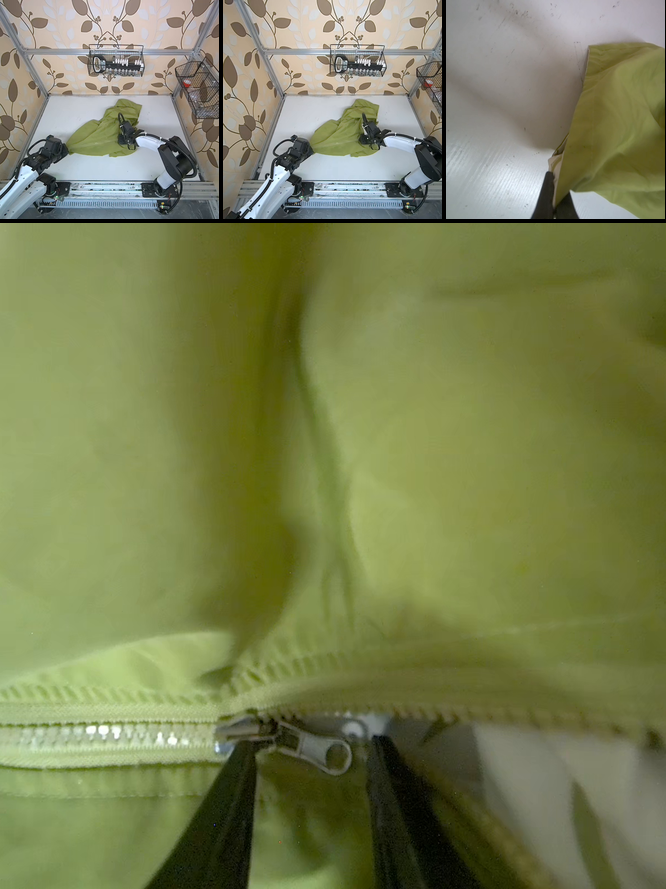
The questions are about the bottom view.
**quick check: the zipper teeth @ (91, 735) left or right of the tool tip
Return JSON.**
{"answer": "left"}

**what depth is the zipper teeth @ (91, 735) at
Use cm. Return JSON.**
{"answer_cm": 10}

